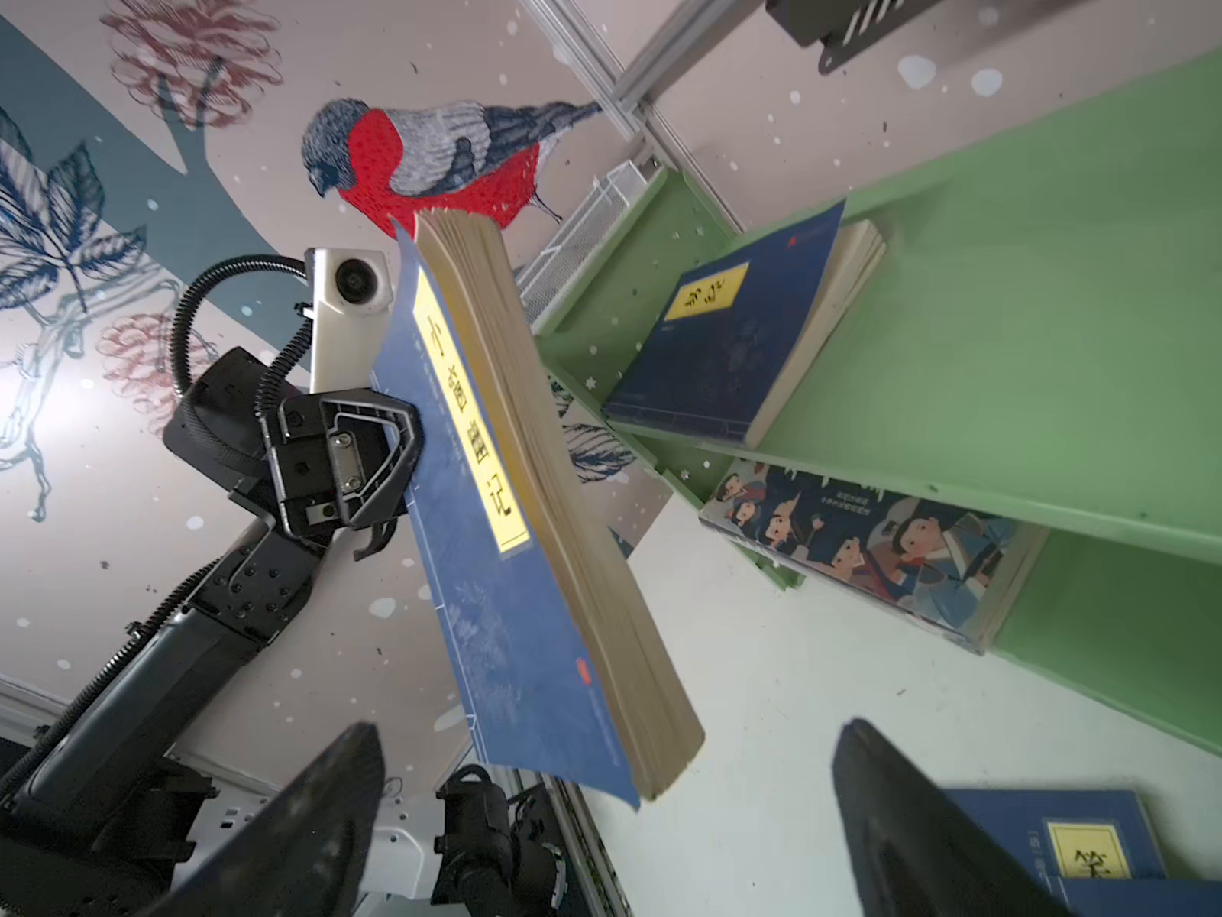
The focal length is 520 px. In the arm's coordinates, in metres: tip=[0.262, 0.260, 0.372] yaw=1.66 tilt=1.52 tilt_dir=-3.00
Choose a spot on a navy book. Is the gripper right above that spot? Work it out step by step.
Navy book: at (696, 387)
Spot straight below the gripper: (842, 903)
Gap right in the image ≈ 0.016 m (measured in the arm's xy plane; from this camera angle, the point appears left of the landing spot)
Gap up in the image ≈ 0.234 m
Image right, in the arm's axes = (cos(yaw), sin(yaw)) = (cos(1.66), sin(1.66)) = (-0.089, 0.996)
Image up, in the arm's axes = (-sin(yaw), cos(yaw)) = (-0.996, -0.089)
Move = gap right × image right + gap up × image up = 0.016 × (-0.089, 0.996) + 0.234 × (-0.996, -0.089) = (-0.234, -0.005) m
New position = tip + move = (0.262, 0.260) + (-0.234, -0.005) = (0.028, 0.255) m
Length of the move = √((-0.234)² + (-0.005)²) = 0.234 m
Lined up (within 0.02 m)? 0.234 ≥ 0.02, so no
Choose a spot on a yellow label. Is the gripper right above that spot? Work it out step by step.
Yellow label: at (502, 510)
Spot straight below the gripper: (842, 903)
Gap right in the image ≈ -0.037 m
Gap up in the image ≈ 0.089 m
Image right, in the arm's axes = (cos(yaw), sin(yaw)) = (cos(1.66), sin(1.66)) = (-0.089, 0.996)
Image up, in the arm's axes = (-sin(yaw), cos(yaw)) = (-0.996, -0.089)
Move = gap right × image right + gap up × image up = -0.037 × (-0.089, 0.996) + 0.089 × (-0.996, -0.089) = (-0.085, -0.045) m
New position = tip + move = (0.262, 0.260) + (-0.085, -0.045) = (0.177, 0.215) m
Length of the move = √((-0.085)² + (-0.045)²) = 0.096 m
Lined up (within 0.02 m)? 0.096 ≥ 0.02, so no
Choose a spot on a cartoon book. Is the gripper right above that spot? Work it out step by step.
Cartoon book: at (940, 558)
Spot straight below the gripper: (842, 903)
Gap right in the image ≈ 0.068 m
Gap up in the image ≈ 0.159 m
Image right, in the arm's axes = (cos(yaw), sin(yaw)) = (cos(1.66), sin(1.66)) = (-0.089, 0.996)
Image up, in the arm's axes = (-sin(yaw), cos(yaw)) = (-0.996, -0.089)
Move = gap right × image right + gap up × image up = 0.068 × (-0.089, 0.996) + 0.159 × (-0.996, -0.089) = (-0.164, 0.054) m
New position = tip + move = (0.262, 0.260) + (-0.164, 0.054) = (0.098, 0.314) m
Length of the move = √((-0.164)² + 0.054²) = 0.173 m
Lined up (within 0.02 m)? 0.173 ≥ 0.02, so no
